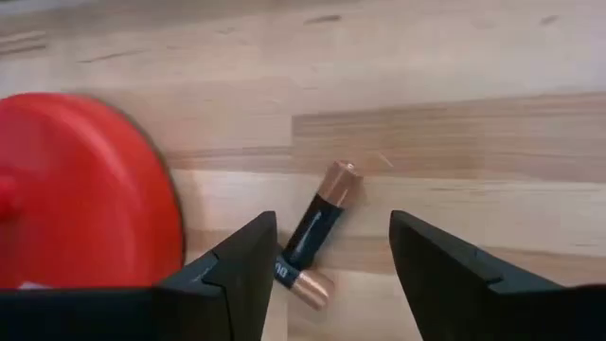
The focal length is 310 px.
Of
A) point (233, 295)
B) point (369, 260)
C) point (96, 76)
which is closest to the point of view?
point (233, 295)

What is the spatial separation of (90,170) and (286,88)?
102mm

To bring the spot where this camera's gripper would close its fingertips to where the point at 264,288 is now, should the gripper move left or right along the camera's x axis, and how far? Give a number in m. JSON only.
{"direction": "left", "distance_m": 0.023}

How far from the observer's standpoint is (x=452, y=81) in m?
0.122

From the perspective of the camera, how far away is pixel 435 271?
2.96 inches

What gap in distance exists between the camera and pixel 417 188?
13.1 cm

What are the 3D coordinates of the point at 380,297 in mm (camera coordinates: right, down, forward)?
(34, 58, 141)

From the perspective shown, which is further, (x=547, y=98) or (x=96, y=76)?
(x=96, y=76)

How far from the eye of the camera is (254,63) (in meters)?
0.144

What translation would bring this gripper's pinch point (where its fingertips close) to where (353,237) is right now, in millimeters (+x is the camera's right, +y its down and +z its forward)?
(11, 12, 32)

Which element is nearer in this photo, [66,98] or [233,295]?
[233,295]

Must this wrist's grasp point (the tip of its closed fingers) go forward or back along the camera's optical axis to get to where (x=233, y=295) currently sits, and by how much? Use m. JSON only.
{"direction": "back", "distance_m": 0.047}

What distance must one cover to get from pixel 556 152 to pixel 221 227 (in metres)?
0.151

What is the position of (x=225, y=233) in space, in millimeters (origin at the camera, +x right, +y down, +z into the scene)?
(-42, 32, 160)

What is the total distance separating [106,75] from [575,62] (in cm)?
21.7

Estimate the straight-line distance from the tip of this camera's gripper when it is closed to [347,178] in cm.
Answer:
2.6

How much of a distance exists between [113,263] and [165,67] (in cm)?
10.1

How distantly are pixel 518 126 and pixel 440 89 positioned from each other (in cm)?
3.2

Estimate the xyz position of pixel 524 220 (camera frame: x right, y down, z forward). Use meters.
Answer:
(0.086, 0.019, 0.121)

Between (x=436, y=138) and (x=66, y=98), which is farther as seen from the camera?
(x=66, y=98)

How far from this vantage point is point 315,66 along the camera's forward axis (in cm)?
13.6

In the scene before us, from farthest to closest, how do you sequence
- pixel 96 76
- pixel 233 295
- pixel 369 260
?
pixel 96 76 > pixel 369 260 > pixel 233 295

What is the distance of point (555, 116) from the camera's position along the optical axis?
11.4 cm

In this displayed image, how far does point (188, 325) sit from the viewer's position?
0.144 ft

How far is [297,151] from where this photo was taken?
14.4 cm

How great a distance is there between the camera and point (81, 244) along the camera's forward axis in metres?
0.152

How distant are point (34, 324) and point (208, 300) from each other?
0.072 ft
